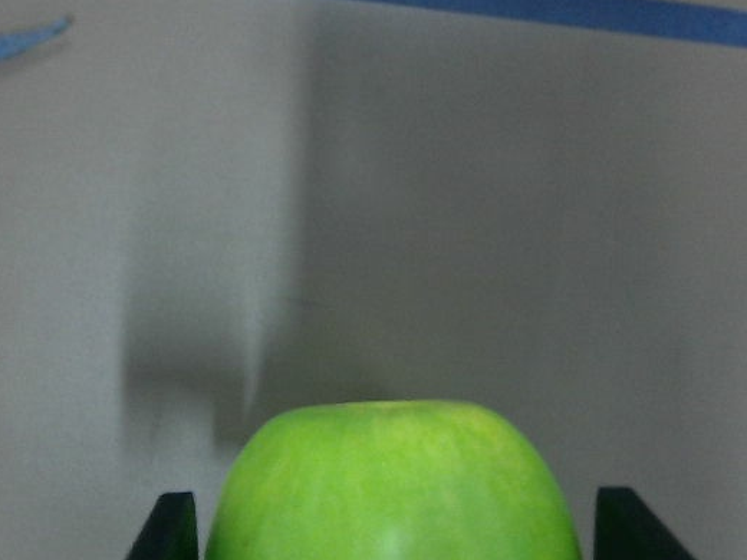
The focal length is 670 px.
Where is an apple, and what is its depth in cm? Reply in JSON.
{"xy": [379, 504], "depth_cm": 13.4}
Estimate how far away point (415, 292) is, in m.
0.182
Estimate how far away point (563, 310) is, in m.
0.185
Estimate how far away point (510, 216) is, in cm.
18.2
